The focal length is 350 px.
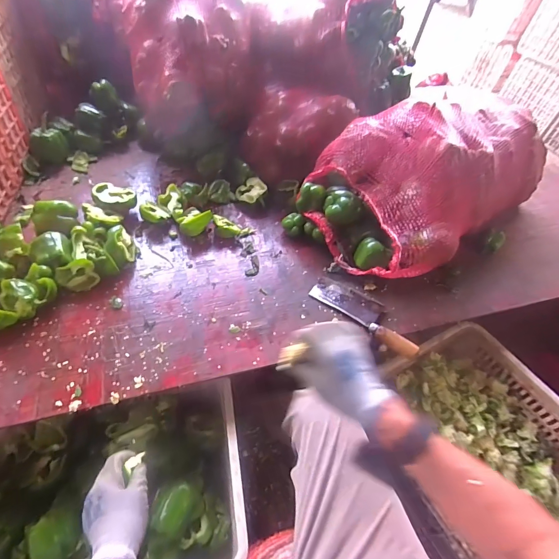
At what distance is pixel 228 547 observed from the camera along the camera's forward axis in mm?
644

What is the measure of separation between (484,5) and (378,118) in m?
1.94

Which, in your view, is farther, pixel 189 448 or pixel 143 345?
pixel 189 448

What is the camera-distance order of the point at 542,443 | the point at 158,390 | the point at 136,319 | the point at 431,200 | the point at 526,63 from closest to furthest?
the point at 158,390, the point at 136,319, the point at 431,200, the point at 542,443, the point at 526,63

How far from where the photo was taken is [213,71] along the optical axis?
923 mm

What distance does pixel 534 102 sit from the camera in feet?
6.02

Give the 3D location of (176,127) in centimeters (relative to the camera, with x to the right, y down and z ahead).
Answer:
(-30.5, -44.1, 98.0)

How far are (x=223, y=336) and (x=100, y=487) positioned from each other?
343mm

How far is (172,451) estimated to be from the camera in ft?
2.51

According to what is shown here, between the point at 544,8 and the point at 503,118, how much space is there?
1.40m

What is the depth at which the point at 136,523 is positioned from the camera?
0.41 meters

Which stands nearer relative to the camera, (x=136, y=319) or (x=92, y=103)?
(x=136, y=319)

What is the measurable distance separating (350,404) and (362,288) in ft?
1.49

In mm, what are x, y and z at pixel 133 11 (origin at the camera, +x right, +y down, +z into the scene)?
(-397, -720, 897)

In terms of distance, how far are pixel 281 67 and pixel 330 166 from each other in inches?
17.04

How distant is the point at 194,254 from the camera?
864 millimetres

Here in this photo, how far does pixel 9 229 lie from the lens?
2.403 feet

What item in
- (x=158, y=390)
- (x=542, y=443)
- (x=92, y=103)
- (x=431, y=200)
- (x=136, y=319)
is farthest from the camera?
(x=92, y=103)

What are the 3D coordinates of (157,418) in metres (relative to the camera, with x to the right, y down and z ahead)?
(-0.291, 0.327, 0.794)

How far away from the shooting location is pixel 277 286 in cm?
83.9

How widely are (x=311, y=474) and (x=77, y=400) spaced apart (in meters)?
0.42

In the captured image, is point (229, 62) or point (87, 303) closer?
point (87, 303)

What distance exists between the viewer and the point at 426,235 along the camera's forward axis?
0.80 metres
